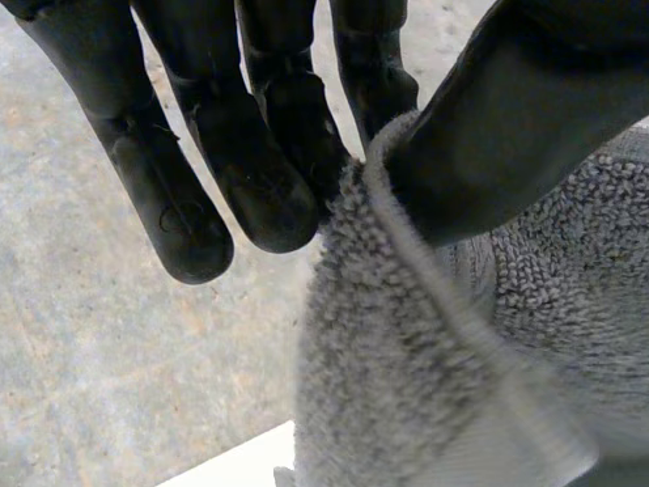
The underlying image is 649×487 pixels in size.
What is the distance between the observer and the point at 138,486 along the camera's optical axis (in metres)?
0.547

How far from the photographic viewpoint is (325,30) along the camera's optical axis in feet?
2.018

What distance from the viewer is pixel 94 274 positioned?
55.2cm

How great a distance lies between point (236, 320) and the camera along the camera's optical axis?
57.6cm

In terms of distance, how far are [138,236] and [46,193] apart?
0.329 feet

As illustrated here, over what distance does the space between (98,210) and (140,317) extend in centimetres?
12.2

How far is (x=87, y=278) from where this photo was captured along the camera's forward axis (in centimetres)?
55.1

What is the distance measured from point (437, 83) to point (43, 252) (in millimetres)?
488

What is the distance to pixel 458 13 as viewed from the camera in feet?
2.122

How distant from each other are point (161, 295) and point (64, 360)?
118mm

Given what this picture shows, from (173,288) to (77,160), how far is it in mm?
166

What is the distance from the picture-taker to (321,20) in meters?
0.615

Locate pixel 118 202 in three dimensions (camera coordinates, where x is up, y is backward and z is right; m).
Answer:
(0.043, -0.561, -0.219)

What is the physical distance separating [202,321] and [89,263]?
0.430 ft

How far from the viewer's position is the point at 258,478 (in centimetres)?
46.3

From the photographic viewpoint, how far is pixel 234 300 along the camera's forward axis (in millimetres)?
577

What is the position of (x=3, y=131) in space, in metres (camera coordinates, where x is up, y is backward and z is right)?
(0.114, -0.545, -0.328)

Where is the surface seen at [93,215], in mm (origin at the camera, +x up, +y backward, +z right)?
(29, -555, -243)
